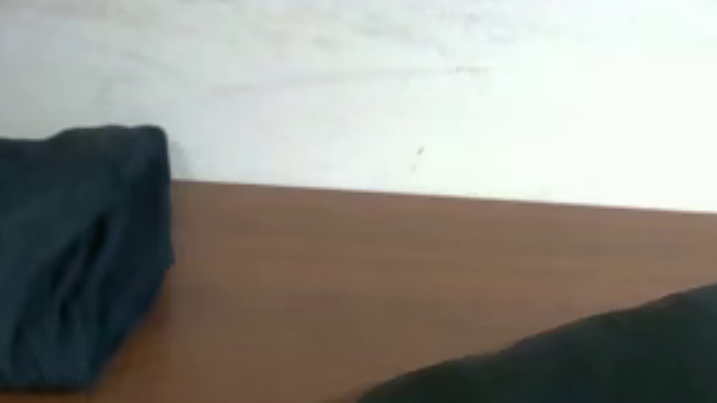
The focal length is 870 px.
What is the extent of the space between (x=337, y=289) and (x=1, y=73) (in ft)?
0.927

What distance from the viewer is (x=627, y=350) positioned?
439 mm

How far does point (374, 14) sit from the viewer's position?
595 mm

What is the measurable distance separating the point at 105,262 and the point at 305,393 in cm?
12.2

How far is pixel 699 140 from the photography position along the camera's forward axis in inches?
25.81

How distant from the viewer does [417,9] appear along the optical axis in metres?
0.597

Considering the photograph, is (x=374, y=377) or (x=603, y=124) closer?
(x=374, y=377)

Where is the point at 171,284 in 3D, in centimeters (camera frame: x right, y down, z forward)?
(-10.7, 4.7, 48.4)

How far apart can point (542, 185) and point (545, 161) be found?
0.061ft

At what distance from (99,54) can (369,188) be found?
212mm

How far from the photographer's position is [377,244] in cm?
56.2

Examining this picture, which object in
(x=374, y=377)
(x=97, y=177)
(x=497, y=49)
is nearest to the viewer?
(x=374, y=377)

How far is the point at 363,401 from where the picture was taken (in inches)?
15.69

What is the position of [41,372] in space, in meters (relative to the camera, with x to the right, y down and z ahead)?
(-0.141, 0.075, 0.366)

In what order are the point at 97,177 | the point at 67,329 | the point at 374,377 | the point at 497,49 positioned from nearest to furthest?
the point at 67,329, the point at 374,377, the point at 97,177, the point at 497,49

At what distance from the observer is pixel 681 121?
0.649 m

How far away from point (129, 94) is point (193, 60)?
5.1 centimetres

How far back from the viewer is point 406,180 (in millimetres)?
643

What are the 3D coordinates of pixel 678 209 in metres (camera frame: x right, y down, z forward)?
(0.234, 0.008, 0.674)

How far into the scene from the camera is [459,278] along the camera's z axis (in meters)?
0.533

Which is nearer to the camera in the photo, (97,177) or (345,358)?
(345,358)

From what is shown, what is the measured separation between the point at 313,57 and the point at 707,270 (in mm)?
293

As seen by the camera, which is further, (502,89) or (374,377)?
(502,89)
